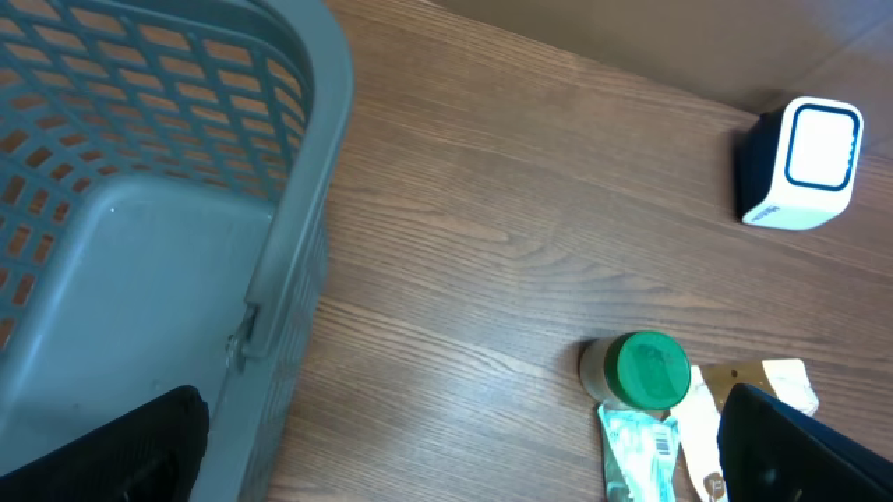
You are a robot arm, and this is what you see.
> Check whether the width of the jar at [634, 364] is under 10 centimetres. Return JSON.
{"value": true}
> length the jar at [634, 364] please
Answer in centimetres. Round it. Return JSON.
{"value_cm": 10}
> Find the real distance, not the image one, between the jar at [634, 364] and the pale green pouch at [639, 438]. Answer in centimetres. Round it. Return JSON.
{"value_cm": 9}
